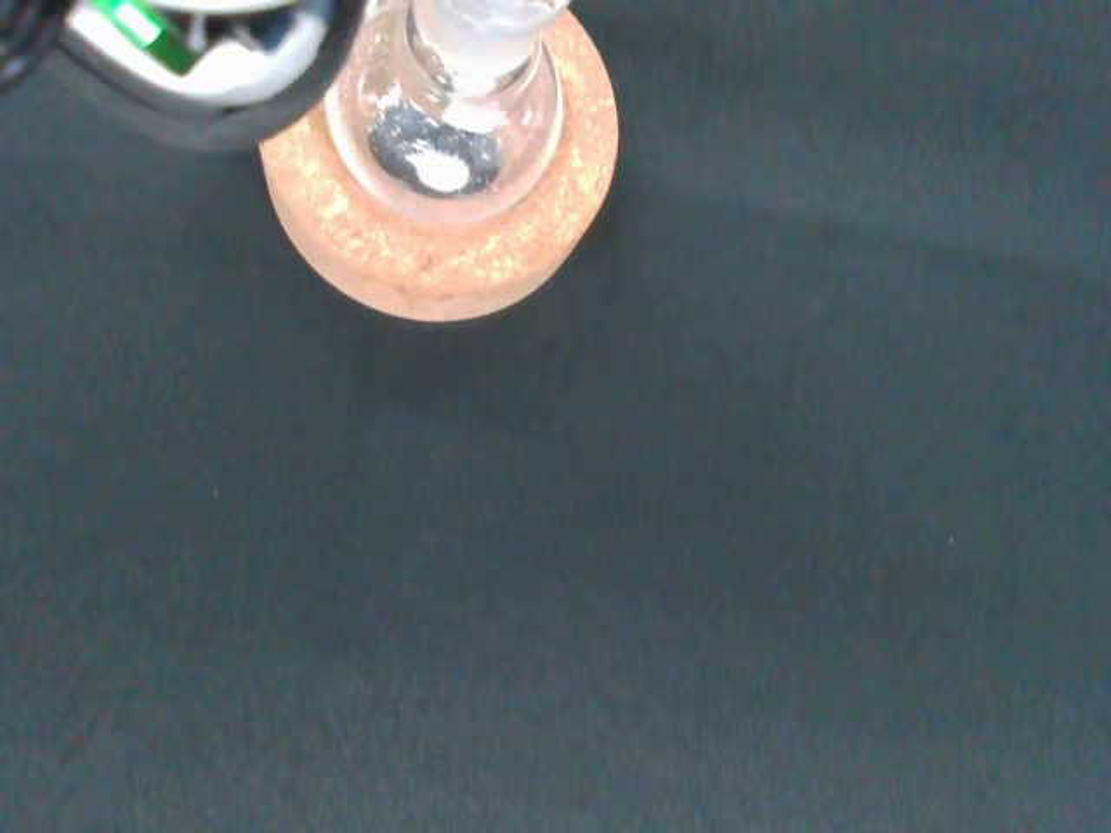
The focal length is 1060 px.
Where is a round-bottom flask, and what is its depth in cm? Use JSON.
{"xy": [445, 99], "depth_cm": 20.6}
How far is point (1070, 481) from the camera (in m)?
0.282
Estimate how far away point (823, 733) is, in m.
0.258
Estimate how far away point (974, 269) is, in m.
0.285
